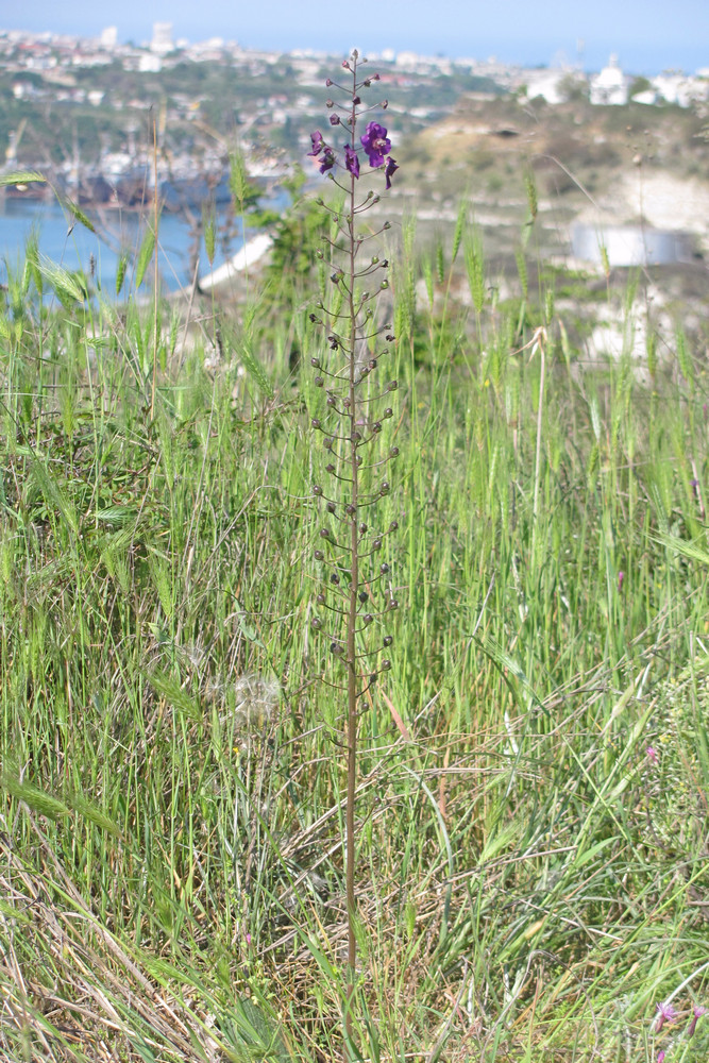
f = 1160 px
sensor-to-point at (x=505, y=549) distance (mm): 1079
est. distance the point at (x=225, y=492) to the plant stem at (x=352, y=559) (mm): 307
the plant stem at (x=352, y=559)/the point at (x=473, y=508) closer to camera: plant stem at (x=352, y=559)
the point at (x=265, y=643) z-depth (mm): 972
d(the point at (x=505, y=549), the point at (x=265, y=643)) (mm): 252
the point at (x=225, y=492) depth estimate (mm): 1048
